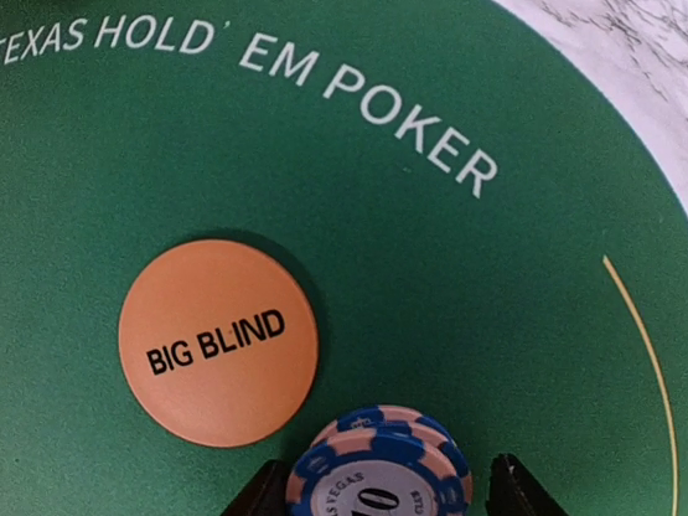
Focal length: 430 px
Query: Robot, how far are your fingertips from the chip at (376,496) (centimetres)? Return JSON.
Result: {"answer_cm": 0.9}
